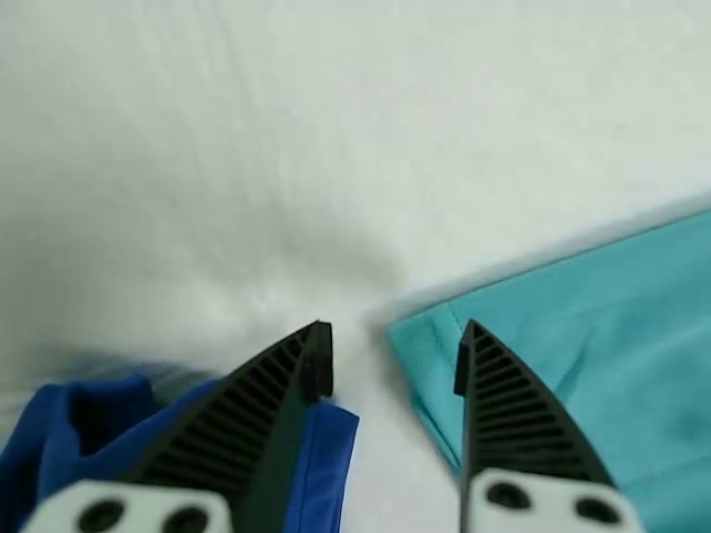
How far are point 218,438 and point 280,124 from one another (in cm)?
7.1

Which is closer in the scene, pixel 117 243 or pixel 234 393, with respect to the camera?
pixel 234 393

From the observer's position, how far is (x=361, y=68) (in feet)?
0.373

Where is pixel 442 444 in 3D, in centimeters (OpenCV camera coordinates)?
(2.9, 5.9, 16.7)

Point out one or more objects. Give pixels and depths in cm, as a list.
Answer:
- blue shirt (67, 434): 12.2 cm

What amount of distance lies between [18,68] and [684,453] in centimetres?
22.5

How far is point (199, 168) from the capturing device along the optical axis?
0.404 feet

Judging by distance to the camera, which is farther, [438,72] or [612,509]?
[438,72]

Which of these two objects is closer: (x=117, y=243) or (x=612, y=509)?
(x=612, y=509)

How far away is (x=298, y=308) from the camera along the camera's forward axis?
5.63 inches

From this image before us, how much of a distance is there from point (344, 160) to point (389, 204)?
1.6cm

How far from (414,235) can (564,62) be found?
53mm

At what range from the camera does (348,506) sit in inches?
7.21

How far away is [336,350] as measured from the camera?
5.93 inches

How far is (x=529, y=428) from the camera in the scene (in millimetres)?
89

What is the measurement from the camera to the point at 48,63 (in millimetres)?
111

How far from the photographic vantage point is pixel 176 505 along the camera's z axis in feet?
0.235

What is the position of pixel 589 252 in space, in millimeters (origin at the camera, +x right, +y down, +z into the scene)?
(64, -3, 136)
